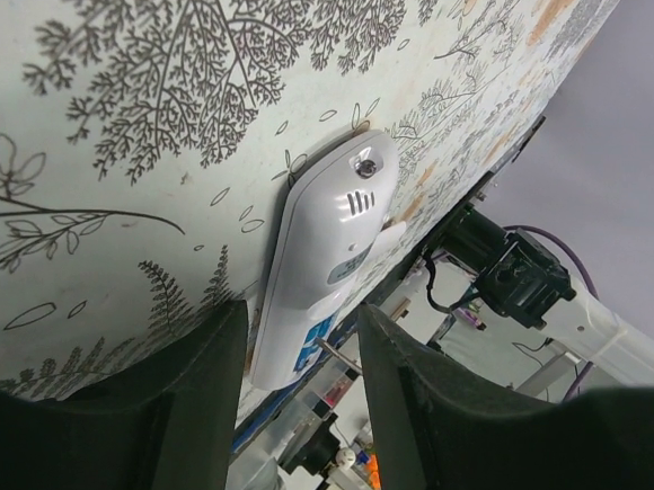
### Which is farther out, the spot at pixel [326, 267] or the spot at pixel [572, 250]?
Given the spot at pixel [326, 267] and the spot at pixel [572, 250], the farther one from the lens is the spot at pixel [572, 250].

### How far off is the spot at pixel [572, 250] from the spot at pixel [326, 267]?
Going straight from the spot at pixel [326, 267] to the spot at pixel [572, 250] covers 0.772 meters.

### Which is the closer of the two, the spot at pixel [380, 315] or the spot at pixel [127, 382]?
The spot at pixel [380, 315] and the spot at pixel [127, 382] differ in depth, and the closer of them is the spot at pixel [127, 382].

### Tell me the distance from the camera to the spot at pixel [258, 281].
Looking through the camera, the spot at pixel [258, 281] is about 0.152 meters away.

### How far back from the lens is the spot at pixel [397, 219]?
The estimated depth of the spot at pixel [397, 219] from the camera is 0.286 meters.

### I need the actual distance from the spot at pixel [533, 292] to the spot at pixel [380, 315], not the on-screen one.
As the crow flies, the spot at pixel [533, 292] to the spot at pixel [380, 315] is 0.418 meters.

